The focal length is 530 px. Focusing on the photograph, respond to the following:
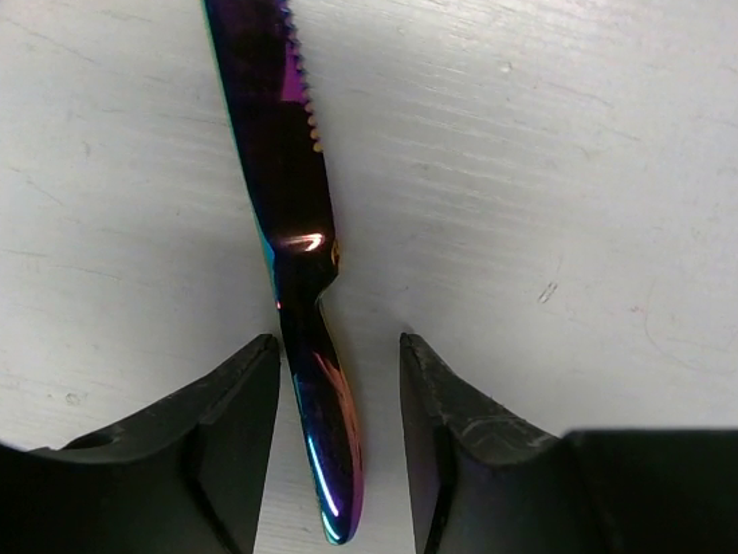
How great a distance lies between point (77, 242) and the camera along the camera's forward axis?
0.135 meters

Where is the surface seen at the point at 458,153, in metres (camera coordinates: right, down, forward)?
(0.021, -0.030, 0.128)

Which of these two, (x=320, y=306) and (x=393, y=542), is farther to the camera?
(x=393, y=542)

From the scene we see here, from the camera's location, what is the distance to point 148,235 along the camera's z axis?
0.443ft

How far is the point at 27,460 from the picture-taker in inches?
1.60

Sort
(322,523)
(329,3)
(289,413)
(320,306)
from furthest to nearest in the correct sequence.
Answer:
(322,523) → (289,413) → (320,306) → (329,3)

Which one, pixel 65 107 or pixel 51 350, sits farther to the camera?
pixel 51 350

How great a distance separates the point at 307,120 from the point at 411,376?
0.061 meters

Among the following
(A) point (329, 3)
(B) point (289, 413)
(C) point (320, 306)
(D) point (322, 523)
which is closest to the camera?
(A) point (329, 3)

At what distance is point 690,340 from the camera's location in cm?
15.3

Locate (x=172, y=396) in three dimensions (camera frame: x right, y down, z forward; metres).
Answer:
(-0.036, 0.022, 0.095)

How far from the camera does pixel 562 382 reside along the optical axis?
0.519ft

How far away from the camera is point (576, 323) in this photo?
149mm

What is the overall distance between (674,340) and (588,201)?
53mm

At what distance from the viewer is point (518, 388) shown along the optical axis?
15.9 centimetres

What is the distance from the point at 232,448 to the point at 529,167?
0.093 m

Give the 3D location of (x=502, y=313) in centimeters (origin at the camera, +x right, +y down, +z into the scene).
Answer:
(3.7, 1.0, 14.7)

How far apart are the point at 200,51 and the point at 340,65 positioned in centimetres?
3.1

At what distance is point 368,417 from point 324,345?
0.112 feet

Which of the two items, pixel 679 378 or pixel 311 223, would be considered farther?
pixel 679 378

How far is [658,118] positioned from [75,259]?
15.0 cm

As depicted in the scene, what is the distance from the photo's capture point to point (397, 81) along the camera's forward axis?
0.394 feet

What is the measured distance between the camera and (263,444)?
0.124 metres
